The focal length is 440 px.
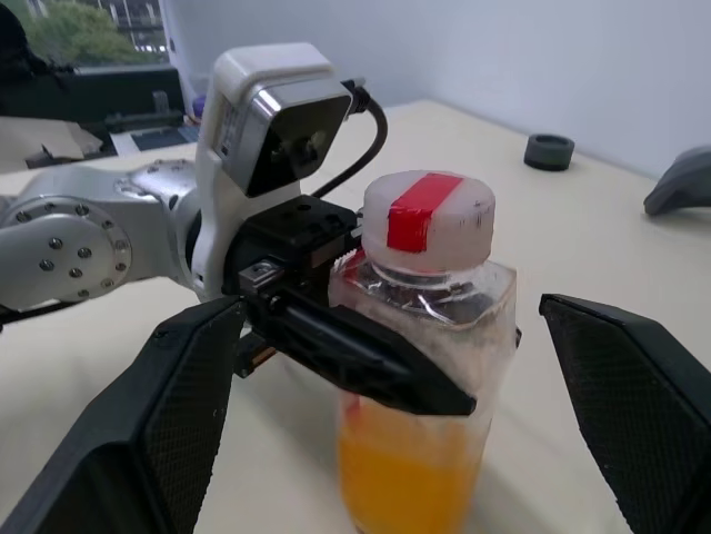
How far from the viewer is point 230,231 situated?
0.570 ft

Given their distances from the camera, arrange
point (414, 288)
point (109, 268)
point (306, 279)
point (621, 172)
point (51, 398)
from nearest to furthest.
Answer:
1. point (414, 288)
2. point (306, 279)
3. point (109, 268)
4. point (51, 398)
5. point (621, 172)

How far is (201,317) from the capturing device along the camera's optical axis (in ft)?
0.269

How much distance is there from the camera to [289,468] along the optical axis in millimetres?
240

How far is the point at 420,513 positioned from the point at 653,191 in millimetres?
455

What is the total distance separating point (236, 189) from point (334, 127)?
44 millimetres

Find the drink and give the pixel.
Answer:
(409, 472)

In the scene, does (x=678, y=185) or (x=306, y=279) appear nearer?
(x=306, y=279)

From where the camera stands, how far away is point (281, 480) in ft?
0.768

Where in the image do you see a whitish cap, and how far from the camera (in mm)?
(429,217), 113 mm

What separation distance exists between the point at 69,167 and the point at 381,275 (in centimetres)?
17.6

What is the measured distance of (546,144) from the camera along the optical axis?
590 millimetres

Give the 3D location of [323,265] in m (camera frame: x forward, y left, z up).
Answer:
(0.167, 0.009, 0.001)

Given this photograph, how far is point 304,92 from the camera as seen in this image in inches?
5.70

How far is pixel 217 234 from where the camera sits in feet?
0.560

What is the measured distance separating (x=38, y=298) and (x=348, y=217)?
0.146m

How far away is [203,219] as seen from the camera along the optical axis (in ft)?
0.566

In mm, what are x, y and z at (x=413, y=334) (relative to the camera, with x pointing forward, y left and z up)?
(123, -19, -19)

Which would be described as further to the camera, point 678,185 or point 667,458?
point 678,185
